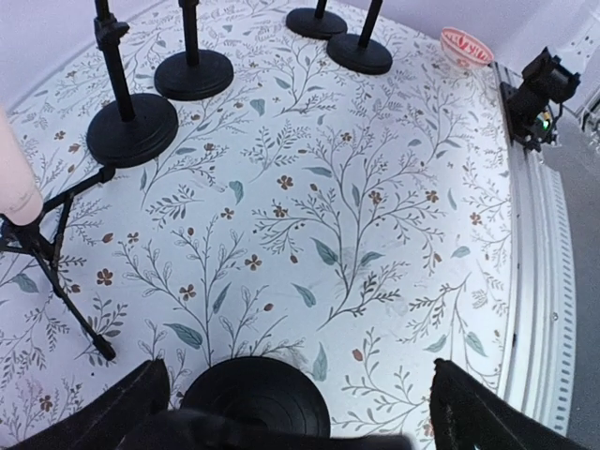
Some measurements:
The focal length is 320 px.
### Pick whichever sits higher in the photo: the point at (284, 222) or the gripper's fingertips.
In the photo, the point at (284, 222) appears higher than the gripper's fingertips.

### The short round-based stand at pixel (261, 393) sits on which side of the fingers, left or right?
Left, I think.

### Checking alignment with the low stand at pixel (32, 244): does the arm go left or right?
Pretty sure it's left.

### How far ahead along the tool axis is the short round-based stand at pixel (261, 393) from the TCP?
About 73 mm.

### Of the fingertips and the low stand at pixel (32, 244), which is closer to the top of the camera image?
The low stand at pixel (32, 244) is closer to the top edge than the fingertips.

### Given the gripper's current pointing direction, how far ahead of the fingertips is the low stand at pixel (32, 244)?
99 mm forward.

